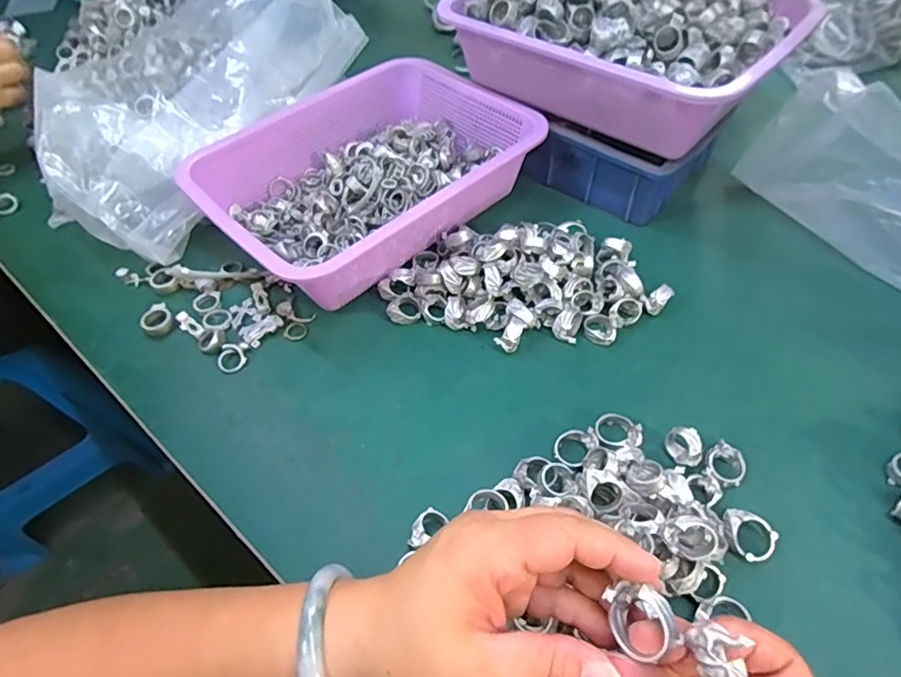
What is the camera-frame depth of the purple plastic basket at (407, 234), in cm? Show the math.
Edge pixels: (250, 256), (494, 92)
True size across the view: about 29.0 cm
Size in pixels = sqrt((494 - 250)^2 + (256 - 92)^2) = 294 px
Focal length: about 540 px
Depth = focal length * true size / size in pixels = 540 * 29.0 / 294 = 53.3 cm
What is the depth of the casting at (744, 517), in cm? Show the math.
Edge pixels: (725, 510), (771, 556)
True size across the view: about 4.1 cm
Size in pixels = sqrt((771 - 725)^2 + (556 - 510)^2) = 65 px
Depth = focal length * true size / size in pixels = 540 * 4.1 / 65 = 34.1 cm
